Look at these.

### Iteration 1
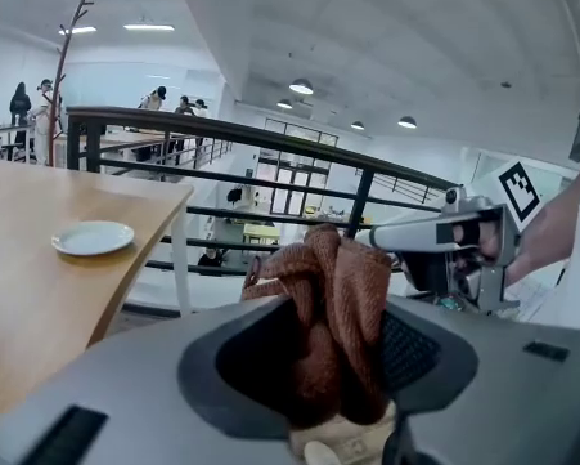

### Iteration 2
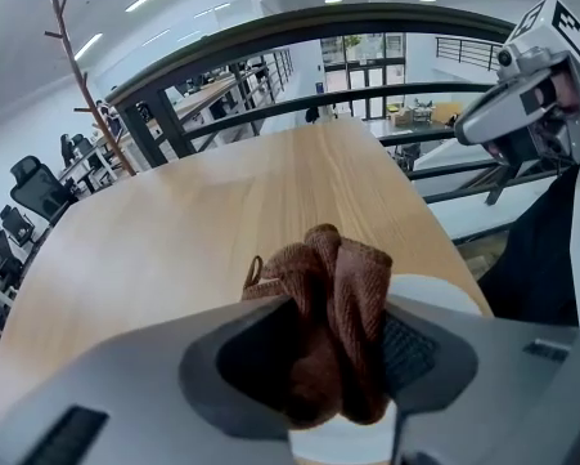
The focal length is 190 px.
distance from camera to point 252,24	29 centimetres
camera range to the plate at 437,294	13 centimetres
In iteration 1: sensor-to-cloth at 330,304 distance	9 centimetres
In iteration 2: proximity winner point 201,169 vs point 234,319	point 234,319
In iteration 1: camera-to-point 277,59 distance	360 centimetres
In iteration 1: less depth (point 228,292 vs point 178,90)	point 228,292
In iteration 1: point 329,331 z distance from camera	9 centimetres
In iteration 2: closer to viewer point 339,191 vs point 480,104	point 480,104
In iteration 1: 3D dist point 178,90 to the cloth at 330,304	556 centimetres
